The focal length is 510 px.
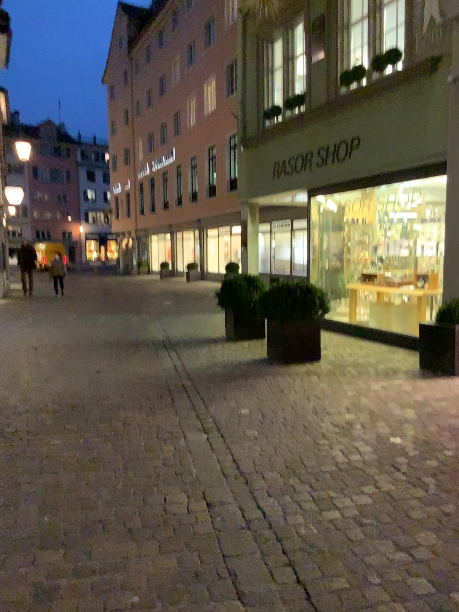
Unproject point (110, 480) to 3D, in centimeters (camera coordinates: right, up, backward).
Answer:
(-67, -102, -285)

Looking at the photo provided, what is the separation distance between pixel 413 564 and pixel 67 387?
3.55 metres

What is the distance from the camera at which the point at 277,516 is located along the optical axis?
8.20ft

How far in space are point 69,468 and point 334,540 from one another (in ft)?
5.21

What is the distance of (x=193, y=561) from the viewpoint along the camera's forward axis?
2.13 meters

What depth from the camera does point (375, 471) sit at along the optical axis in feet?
9.80

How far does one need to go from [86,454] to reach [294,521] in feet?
4.72

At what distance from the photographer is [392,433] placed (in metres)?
3.59

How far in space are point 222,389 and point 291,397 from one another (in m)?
0.67

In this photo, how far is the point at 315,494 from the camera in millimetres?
2711

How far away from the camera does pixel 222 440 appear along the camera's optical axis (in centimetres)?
353

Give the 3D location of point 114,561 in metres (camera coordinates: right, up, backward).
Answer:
(-0.47, -1.09, -2.11)

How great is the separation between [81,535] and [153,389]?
249 centimetres

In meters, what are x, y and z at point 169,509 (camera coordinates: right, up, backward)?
(-0.30, -1.06, -2.55)

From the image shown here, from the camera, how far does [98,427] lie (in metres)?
3.71

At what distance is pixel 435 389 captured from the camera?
4656mm

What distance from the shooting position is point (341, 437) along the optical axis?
11.6ft
